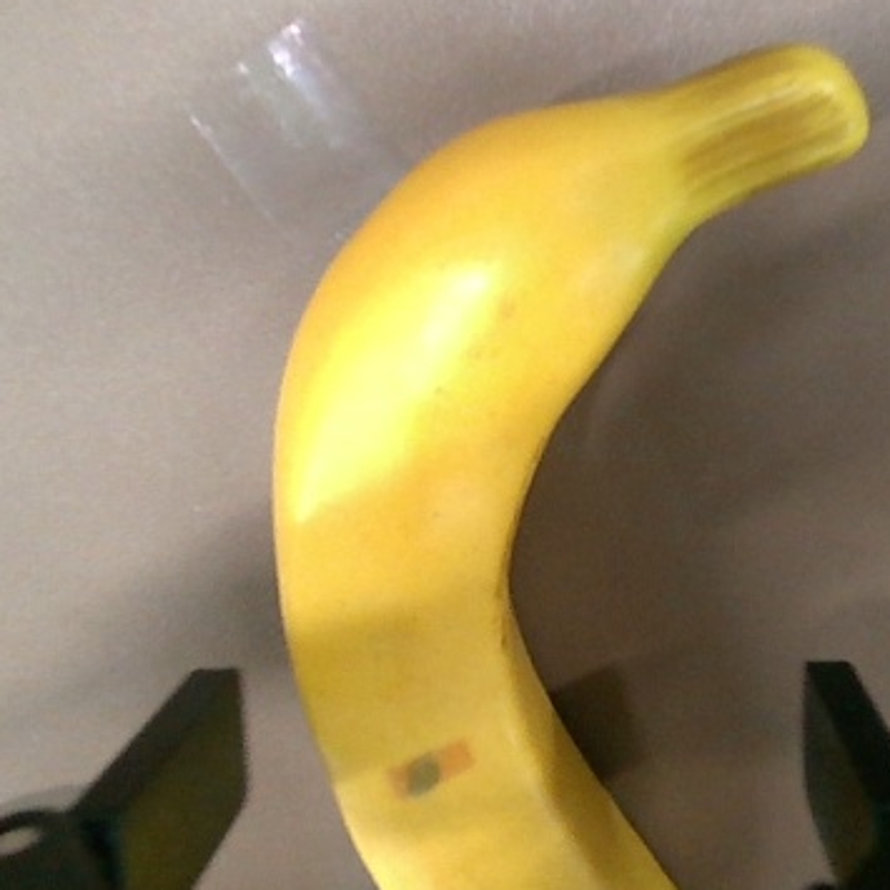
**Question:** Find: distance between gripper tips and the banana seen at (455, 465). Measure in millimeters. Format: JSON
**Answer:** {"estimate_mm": 59}

